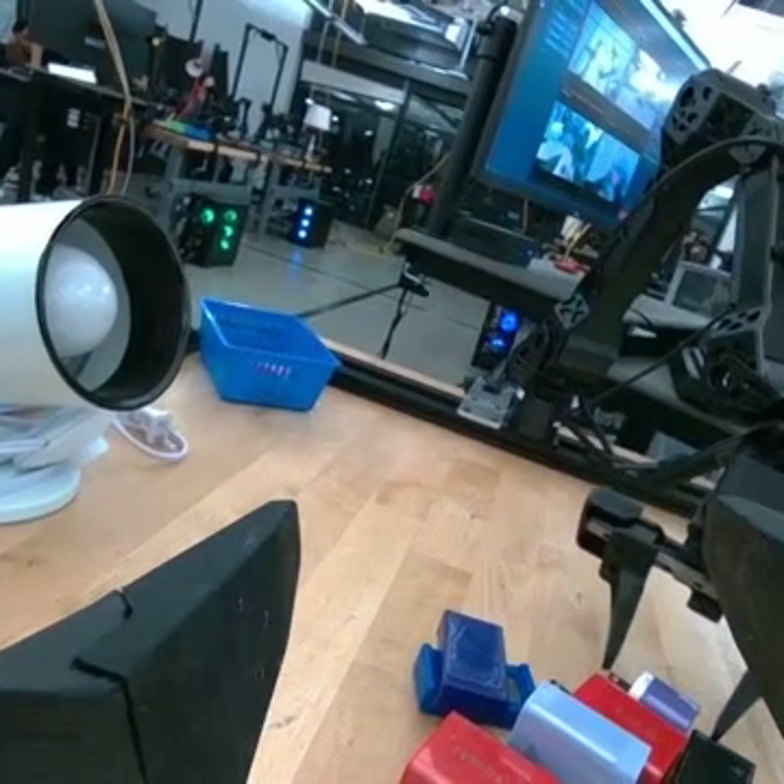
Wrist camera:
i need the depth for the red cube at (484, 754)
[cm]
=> 29.6 centimetres.
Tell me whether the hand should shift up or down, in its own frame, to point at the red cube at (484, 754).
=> Down.
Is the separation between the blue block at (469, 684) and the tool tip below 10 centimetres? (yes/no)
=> No.
